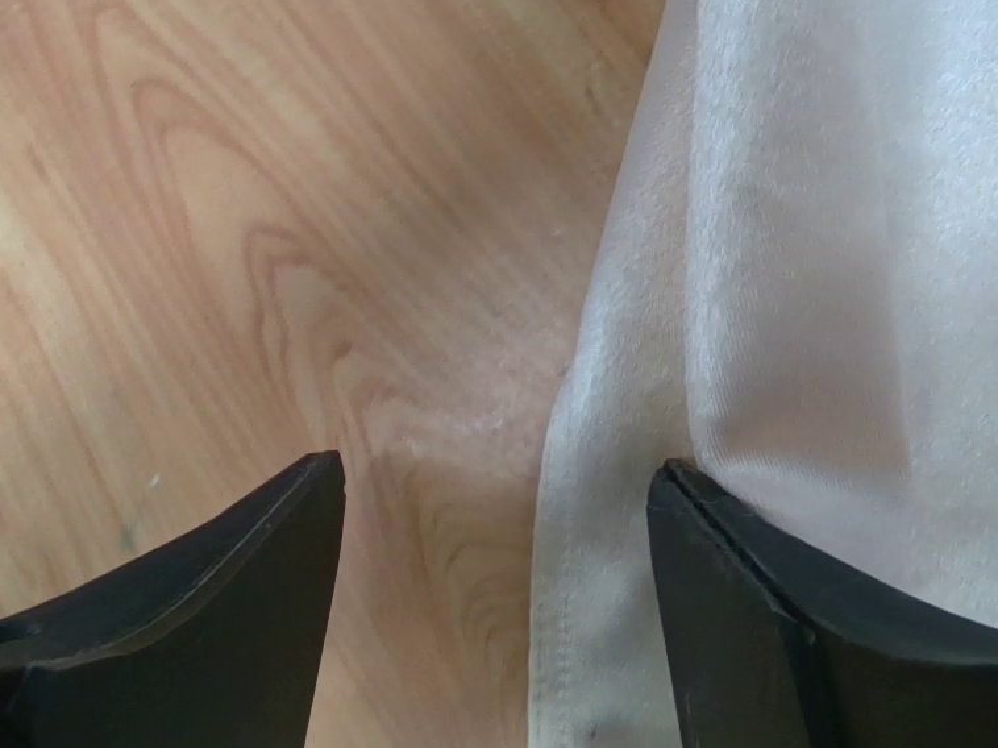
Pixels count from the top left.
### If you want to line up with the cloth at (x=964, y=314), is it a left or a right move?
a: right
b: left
a

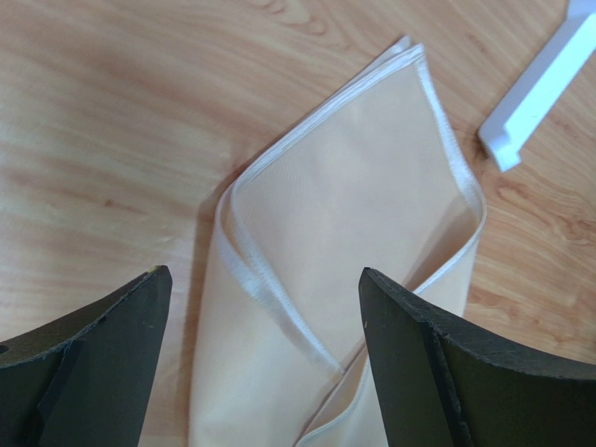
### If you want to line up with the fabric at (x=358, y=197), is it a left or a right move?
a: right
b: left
a

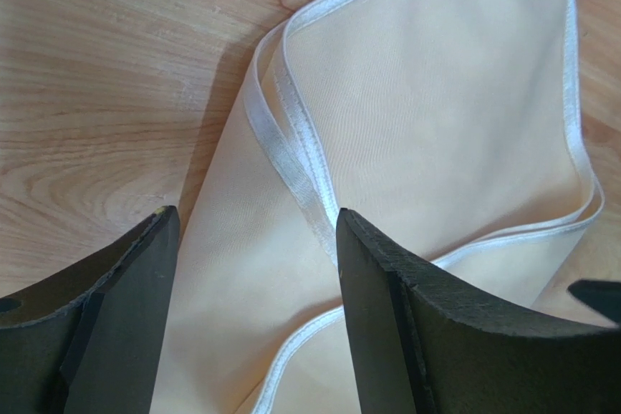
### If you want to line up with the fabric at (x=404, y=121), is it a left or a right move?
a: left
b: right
b

